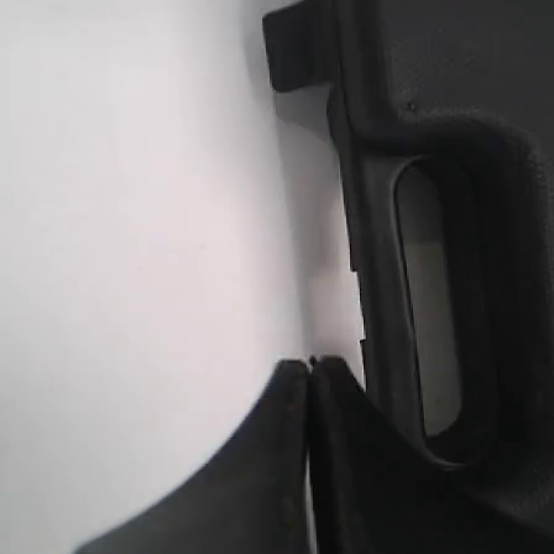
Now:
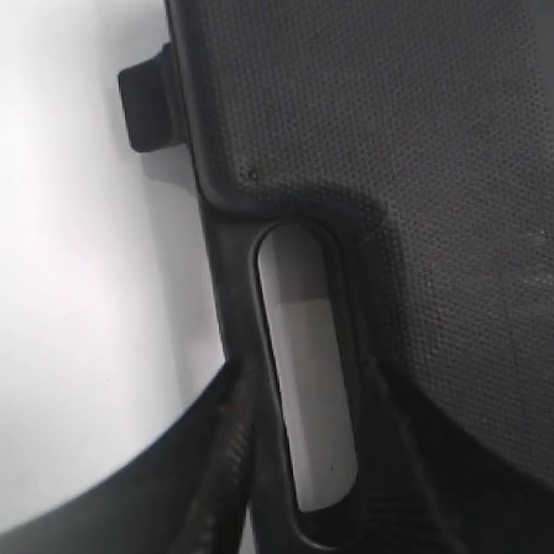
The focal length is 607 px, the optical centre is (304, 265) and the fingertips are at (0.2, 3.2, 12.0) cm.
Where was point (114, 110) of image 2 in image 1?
[251, 54]
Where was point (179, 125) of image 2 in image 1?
[325, 64]
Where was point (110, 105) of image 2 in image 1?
[248, 49]
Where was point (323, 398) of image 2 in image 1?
[430, 337]
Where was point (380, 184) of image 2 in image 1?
[529, 120]
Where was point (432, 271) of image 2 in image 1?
out of view
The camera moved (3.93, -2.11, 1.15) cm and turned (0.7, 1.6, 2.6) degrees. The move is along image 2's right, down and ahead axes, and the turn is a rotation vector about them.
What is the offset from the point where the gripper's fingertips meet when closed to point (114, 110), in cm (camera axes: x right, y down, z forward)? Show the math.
Same point in image 1: (251, 54)
Lens distortion: small
Without the rotation = (251, 54) rotated by (-0.7, -1.6, -2.6) degrees = (225, 65)
Disparity in x = 225 - 114 = 111 px
Pixels from centre = 225 - 304 = -79 px
Depth = (focal length * move right - pixels from centre * move ahead) / disparity = (607 * 3.93 - (-79) * 1.15) / 111 = (2385.51 - (-90.85)) / 111 = 2476.36 / 111 = 22.3 cm
Right of the camera = (x - centre x) * depth / focal length = (114 - 304) * 22.3 / 607 = -7.0 cm
Down from the camera = (y - centre y) * depth / focal length = (110 - 265) * 22.3 / 607 = -5.7 cm
From the fingertips = (right, down, depth) - fingertips = (-7.0, -5.7, 22.3) - (0.2, 3.2, 12.0) = (-7.2, -8.9, 10.3) cm
Between the fingers? no
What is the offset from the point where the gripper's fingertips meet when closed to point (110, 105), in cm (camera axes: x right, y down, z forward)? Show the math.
Same point in image 1: (248, 49)
Lens distortion: small
Without the rotation = (248, 49) rotated by (-0.7, -1.6, -2.6) degrees = (222, 60)
Disparity in x = 222 - 110 = 112 px
Pixels from centre = 222 - 304 = -82 px
Depth = (focal length * move right - pixels from centre * move ahead) / disparity = (607 * 3.93 - (-82) * 1.15) / 112 = (2385.51 - (-94.3)) / 112 = 2479.81 / 112 = 22.1 cm
Right of the camera = (x - centre x) * depth / focal length = (110 - 304) * 22.1 / 607 = -7.1 cm
Down from the camera = (y - centre y) * depth / focal length = (105 - 265) * 22.1 / 607 = -5.8 cm
From the fingertips = (right, down, depth) - fingertips = (-7.1, -5.8, 22.1) - (0.2, 3.2, 12.0) = (-7.3, -9.0, 10.1) cm
Between the fingers? no
